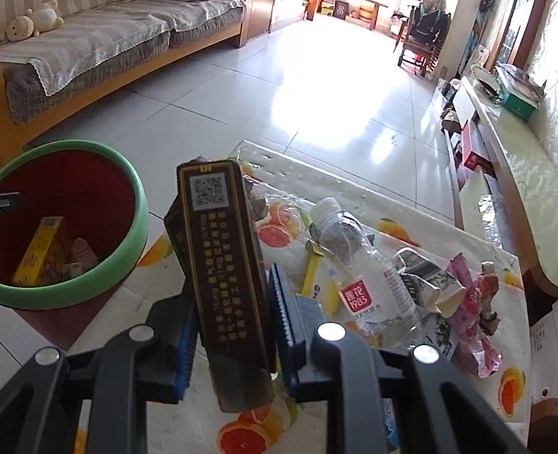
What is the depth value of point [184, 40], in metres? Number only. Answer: 1.31
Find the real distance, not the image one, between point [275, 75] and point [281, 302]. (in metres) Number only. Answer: 1.89
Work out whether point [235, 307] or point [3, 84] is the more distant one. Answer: point [3, 84]
